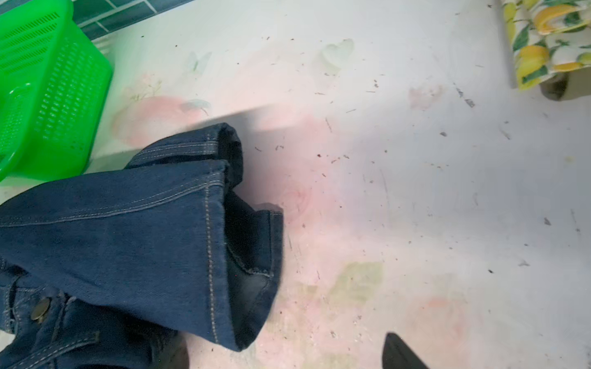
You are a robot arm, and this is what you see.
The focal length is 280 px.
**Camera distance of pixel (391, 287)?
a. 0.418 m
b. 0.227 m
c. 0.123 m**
b

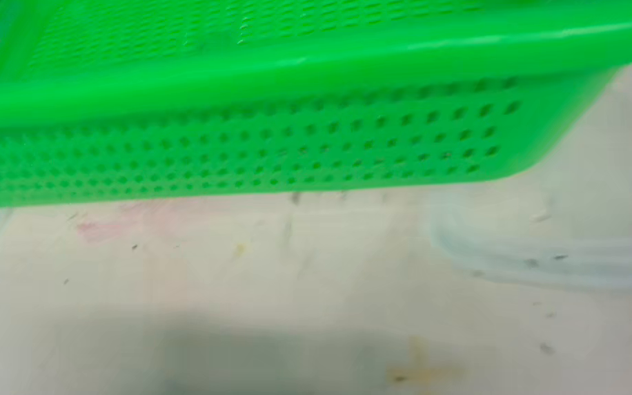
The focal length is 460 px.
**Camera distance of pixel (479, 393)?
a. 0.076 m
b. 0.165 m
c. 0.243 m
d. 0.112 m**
b

